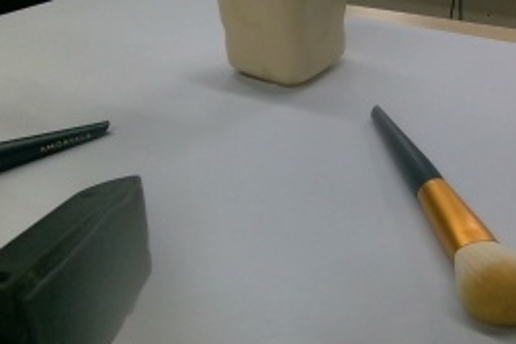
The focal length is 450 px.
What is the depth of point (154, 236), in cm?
22.1
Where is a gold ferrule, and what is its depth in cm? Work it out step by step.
Position in the image: (461, 230)
Edge pixels: (437, 231), (468, 205)
Span in the image = √((468 - 437)² + (231 - 205)²) = 40 px
Physical span ≈ 1.9 cm
Distance from the camera = focal length · physical span / span in the image = 450 · 1.9 / 40 = 21.4 cm
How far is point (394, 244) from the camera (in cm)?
21.1
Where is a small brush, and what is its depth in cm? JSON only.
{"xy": [504, 285], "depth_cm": 16.7}
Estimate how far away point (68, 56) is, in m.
0.424
